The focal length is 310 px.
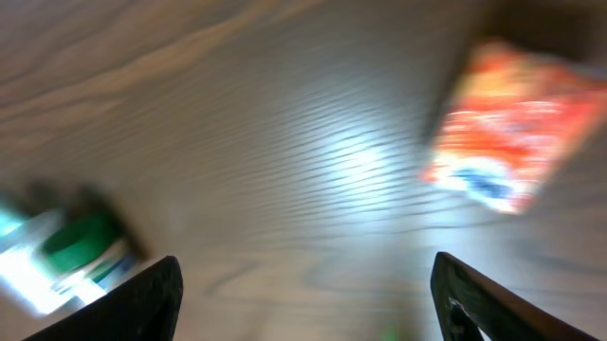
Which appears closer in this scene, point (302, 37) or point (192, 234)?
point (302, 37)

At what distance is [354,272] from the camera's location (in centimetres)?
26.0

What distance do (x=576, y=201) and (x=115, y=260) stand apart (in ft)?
1.23

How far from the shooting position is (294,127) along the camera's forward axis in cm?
20.3

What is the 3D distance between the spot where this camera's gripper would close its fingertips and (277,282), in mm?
223

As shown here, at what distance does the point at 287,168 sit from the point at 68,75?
188 millimetres

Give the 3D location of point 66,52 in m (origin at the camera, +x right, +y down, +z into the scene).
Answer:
(-0.175, -0.087, 0.228)

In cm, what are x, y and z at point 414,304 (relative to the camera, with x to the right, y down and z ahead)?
(9.6, 11.4, 25.9)

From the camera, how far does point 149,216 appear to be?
0.31m

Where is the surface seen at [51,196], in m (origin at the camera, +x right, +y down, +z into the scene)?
(-0.284, 0.031, 0.348)

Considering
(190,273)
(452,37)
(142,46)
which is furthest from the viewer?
(190,273)

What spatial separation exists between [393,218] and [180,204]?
0.614 feet

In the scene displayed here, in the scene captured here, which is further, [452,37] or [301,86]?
[301,86]

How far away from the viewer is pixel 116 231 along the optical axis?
0.32 meters

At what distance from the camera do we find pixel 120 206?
0.32 metres

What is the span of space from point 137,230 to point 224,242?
0.11 metres

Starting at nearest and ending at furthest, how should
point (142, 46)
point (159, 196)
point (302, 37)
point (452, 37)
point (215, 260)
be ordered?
1. point (452, 37)
2. point (302, 37)
3. point (142, 46)
4. point (159, 196)
5. point (215, 260)

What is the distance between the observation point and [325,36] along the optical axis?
0.546 feet

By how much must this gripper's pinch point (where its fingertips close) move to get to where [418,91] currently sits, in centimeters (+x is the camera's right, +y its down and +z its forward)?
(6.4, -7.7, 7.2)

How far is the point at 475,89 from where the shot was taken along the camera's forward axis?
0.15m

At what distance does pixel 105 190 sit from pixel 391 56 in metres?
0.30

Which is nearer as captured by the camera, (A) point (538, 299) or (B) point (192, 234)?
(A) point (538, 299)

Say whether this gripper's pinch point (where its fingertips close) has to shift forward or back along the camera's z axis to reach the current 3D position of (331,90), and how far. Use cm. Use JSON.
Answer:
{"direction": "forward", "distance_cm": 8.7}

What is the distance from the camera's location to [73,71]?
0.24 metres

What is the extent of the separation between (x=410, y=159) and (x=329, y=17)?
95 millimetres

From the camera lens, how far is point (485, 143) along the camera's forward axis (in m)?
0.15

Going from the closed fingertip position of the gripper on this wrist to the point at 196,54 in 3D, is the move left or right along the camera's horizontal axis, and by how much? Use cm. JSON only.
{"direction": "left", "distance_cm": 6.6}
